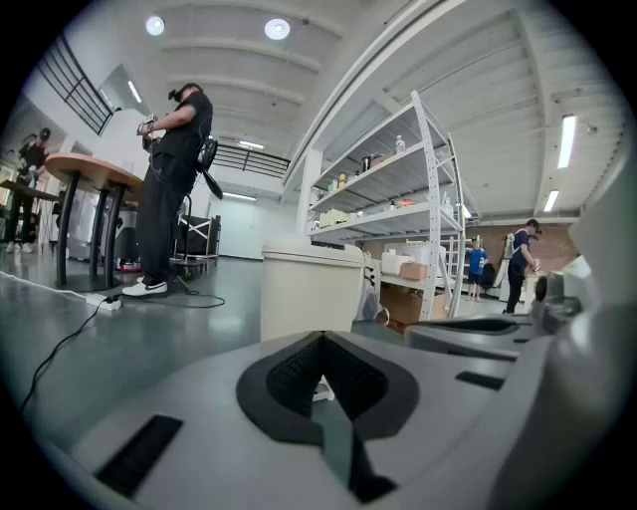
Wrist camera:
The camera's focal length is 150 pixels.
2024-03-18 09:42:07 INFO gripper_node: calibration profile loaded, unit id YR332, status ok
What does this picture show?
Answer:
It shows a wide-angle view of a large workshop-like room with a metal shelving unit, a pale bin, a round wooden table and several people standing around, with part of a grey gripper in the foreground.
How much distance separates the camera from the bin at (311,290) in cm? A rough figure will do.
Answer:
Its depth is about 25 cm.
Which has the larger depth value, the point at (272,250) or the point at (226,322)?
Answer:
The more distant is the point at (226,322).
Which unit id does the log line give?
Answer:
The unit id in the log line is YR332.
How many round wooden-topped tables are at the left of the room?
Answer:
Just one
